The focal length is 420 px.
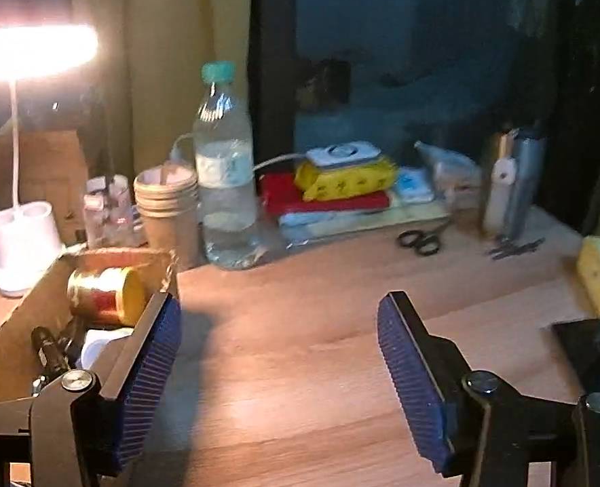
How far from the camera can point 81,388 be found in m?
0.071

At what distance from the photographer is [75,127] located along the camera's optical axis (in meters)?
0.425

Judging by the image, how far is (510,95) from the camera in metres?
0.934

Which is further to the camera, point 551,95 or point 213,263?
point 551,95

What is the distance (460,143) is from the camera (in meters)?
0.880

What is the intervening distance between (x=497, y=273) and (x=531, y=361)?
153 mm

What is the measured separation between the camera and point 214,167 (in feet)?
1.397

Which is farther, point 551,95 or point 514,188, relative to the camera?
point 551,95

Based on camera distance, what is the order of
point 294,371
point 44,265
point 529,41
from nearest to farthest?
point 294,371 → point 44,265 → point 529,41

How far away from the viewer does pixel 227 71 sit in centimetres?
39.3

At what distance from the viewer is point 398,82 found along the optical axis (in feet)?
2.539

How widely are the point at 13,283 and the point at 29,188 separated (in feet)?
0.426

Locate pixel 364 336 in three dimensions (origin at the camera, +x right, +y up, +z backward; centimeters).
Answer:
(6.2, -9.1, -39.5)

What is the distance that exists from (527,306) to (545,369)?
99 mm

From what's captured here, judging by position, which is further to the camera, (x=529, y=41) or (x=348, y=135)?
(x=529, y=41)

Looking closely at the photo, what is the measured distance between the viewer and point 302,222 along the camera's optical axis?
58.5 centimetres

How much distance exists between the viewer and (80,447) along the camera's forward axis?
59 mm

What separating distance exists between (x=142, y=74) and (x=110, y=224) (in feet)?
0.778

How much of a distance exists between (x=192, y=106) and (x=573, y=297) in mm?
571

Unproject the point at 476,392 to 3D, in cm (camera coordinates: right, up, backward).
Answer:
(3.5, -3.0, -7.4)

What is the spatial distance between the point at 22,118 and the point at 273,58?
0.410 m

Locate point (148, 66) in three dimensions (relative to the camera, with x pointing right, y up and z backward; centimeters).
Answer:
(-21.3, 24.6, -52.4)

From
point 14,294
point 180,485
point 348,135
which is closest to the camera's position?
point 180,485
